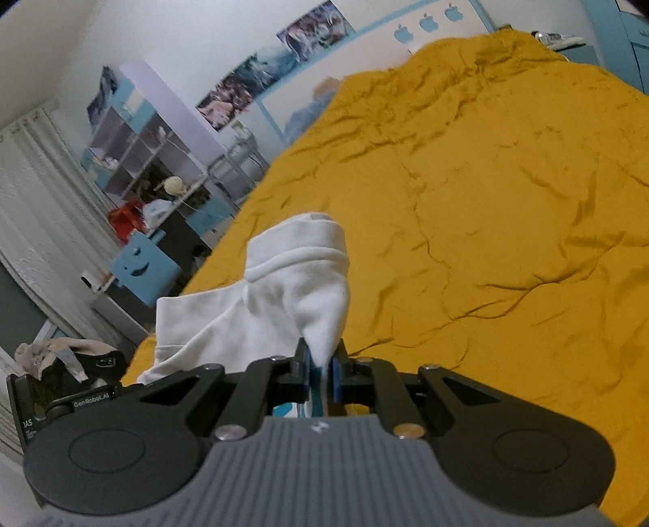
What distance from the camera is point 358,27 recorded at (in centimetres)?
135.4

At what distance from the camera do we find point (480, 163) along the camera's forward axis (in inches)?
20.02

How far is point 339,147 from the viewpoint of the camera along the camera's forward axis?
1158 mm

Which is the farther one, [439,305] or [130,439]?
[439,305]

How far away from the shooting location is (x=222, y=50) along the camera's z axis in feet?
5.232

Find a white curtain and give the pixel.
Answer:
(37,211)

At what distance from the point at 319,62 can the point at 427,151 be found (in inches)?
53.58

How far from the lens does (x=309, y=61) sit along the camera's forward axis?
1580 millimetres

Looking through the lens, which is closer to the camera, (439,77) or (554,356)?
(554,356)

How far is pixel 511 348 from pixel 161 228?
2.551 m

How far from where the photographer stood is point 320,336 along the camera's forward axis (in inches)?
5.01

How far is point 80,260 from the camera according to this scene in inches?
84.21

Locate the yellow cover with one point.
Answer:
(487, 203)

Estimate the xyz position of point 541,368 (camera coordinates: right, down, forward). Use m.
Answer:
(0.204, 0.088, 0.220)

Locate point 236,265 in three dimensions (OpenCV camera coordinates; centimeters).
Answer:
(-26.2, -2.8, 89.3)

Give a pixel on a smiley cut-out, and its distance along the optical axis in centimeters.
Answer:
(142, 268), 184.3 centimeters

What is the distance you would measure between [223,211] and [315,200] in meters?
1.370

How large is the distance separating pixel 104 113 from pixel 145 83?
55.6 centimetres

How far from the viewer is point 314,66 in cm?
157.2

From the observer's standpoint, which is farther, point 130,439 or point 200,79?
point 200,79
